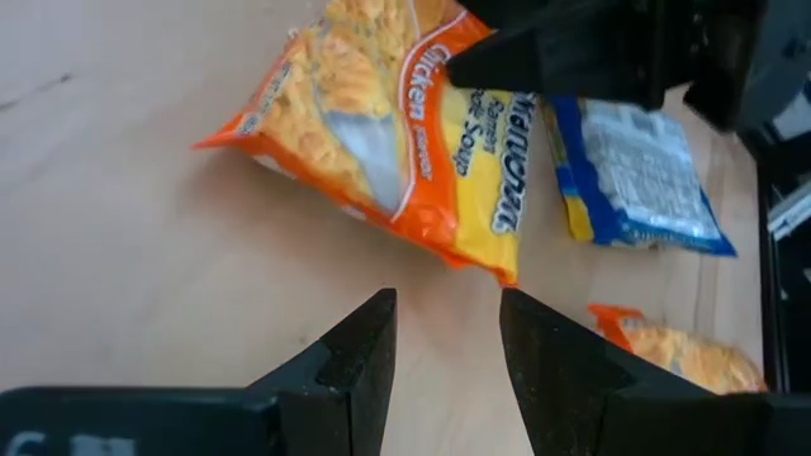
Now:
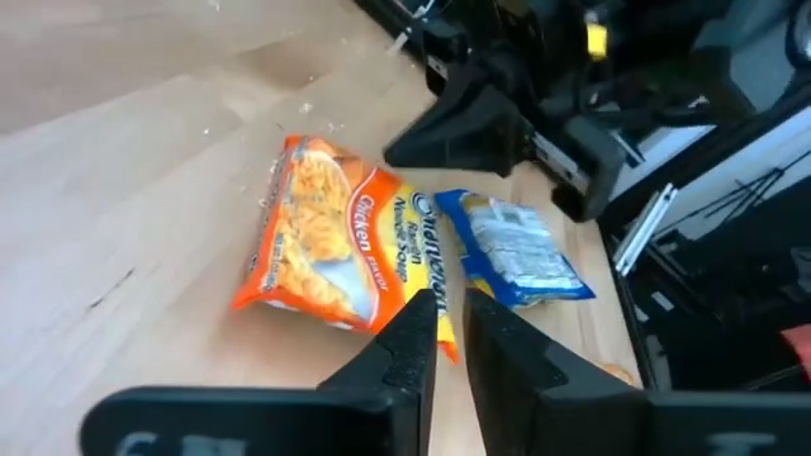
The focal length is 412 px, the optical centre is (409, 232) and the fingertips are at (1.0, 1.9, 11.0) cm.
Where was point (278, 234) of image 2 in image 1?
[285, 63]
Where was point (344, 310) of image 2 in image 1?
[357, 190]
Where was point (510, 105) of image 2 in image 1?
out of view
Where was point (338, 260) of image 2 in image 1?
[366, 118]
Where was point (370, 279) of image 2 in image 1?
[409, 157]
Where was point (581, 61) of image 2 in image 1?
out of view
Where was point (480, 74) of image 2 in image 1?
out of view
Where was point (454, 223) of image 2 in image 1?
[558, 118]
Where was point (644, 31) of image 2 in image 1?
out of view
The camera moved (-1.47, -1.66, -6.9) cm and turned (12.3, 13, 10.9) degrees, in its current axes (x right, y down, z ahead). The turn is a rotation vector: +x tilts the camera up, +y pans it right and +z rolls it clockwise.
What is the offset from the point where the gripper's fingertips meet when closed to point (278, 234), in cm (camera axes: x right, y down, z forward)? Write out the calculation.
In image 1: (285, 63)
Lens distortion: small
Corrected for the turn = (285, 63) rotated by (-12.3, -13, -10.9) degrees = (161, 183)
Parallax in x = 161 - 278 = -117 px
Pixels from centre = 161 - 409 = -248 px
Depth = (focal length * move right - pixels from centre * move ahead) / parallax = (412 * (-1.47) - (-248) * (-6.9)) / (-117) = (-605.64 - 1711.2) / (-117) = -2316.84 / (-117) = 19.8 cm
Right of the camera = (x - centre x) * depth / focal length = (278 - 409) * 19.8 / 412 = -6.3 cm
Down from the camera = (y - centre y) * depth / focal length = (234 - 232) * 19.8 / 412 = 0.1 cm
From the fingertips = (right, down, depth) - fingertips = (-6.3, 0.1, 19.8) - (1.0, 1.9, 11.0) = (-7.3, -1.8, 8.8) cm
Would the fingertips close on that exact spot? no
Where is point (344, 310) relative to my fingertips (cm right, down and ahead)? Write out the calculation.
In image 1: (357, 190)
Lens distortion: small
Corrected for the turn = (357, 190) rotated by (-12.3, -13, -10.9) degrees = (258, 299)
Parallax in x = 258 - 344 = -86 px
Pixels from centre = 258 - 409 = -151 px
Depth = (focal length * move right - pixels from centre * move ahead) / parallax = (412 * (-1.47) - (-151) * (-6.9)) / (-86) = (-605.64 - 1041.9) / (-86) = -1647.54 / (-86) = 19.2 cm
Right of the camera = (x - centre x) * depth / focal length = (344 - 409) * 19.2 / 412 = -3.0 cm
Down from the camera = (y - centre y) * depth / focal length = (310 - 232) * 19.2 / 412 = 3.6 cm
From the fingertips = (right, down, depth) - fingertips = (-3.0, 3.6, 19.2) - (1.0, 1.9, 11.0) = (-4.0, 1.7, 8.2) cm
Would the fingertips close on that exact spot? no
